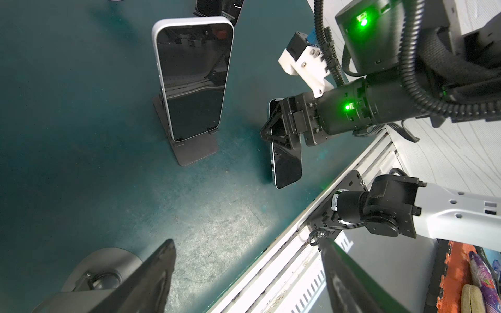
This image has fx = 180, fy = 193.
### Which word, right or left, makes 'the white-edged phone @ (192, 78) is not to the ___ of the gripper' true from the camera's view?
right

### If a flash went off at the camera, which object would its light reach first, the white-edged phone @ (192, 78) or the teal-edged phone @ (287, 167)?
the white-edged phone

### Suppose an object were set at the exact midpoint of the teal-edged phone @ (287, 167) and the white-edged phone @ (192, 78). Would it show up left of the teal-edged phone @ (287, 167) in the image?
yes

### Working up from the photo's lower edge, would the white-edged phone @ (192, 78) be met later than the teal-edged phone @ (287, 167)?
yes

